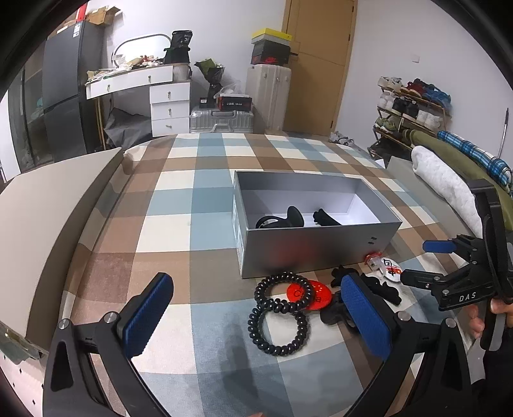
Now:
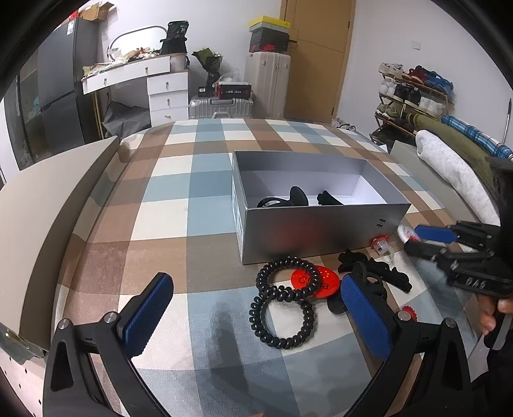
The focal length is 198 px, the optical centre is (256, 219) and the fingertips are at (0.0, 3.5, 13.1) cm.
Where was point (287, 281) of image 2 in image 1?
[283, 294]
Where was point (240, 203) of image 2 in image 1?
[241, 222]
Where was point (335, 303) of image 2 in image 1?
[327, 315]
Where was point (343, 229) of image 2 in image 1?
[336, 247]
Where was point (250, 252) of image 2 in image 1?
[249, 267]
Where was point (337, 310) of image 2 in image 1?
[329, 322]
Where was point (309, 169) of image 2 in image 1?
[307, 189]
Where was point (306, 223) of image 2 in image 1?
[301, 241]
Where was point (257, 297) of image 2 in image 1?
[255, 309]
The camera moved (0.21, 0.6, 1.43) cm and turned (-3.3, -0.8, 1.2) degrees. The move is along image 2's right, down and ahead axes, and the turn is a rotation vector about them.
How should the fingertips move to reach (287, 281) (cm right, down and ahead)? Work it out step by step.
Same point in image 1: (283, 294)
Lens distortion: small
With the camera's turn undone = (283, 294) rotated by (3.3, 0.8, -1.2) degrees = (287, 281)
Disparity in x = 287 - 287 = 0 px, too small to triangulate
Estimated depth: about 16.8 cm
Right of the camera: about 2.7 cm
Down from the camera: about 5.5 cm
Offset = (right, down, depth) - fingertips = (2.7, 5.5, 16.8) - (0.0, 3.5, 13.1) = (2.7, 2.0, 3.7) cm
Between the fingers? no
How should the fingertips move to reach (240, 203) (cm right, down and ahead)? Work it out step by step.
Same point in image 1: (241, 222)
Lens distortion: small
With the camera's turn undone = (241, 222) rotated by (3.3, 0.8, -1.2) degrees = (244, 211)
Disparity in y = 211 - 203 = 8 px, too small to triangulate
Estimated depth: about 14.9 cm
Right of the camera = (x - centre x) * depth / focal length = (240 - 256) * 14.9 / 198 = -1.2 cm
Down from the camera = (y - centre y) * depth / focal length = (203 - 219) * 14.9 / 198 = -1.2 cm
Offset = (right, down, depth) - fingertips = (-1.2, -1.2, 14.9) - (0.0, 3.5, 13.1) = (-1.2, -4.7, 1.8) cm
Between the fingers? no
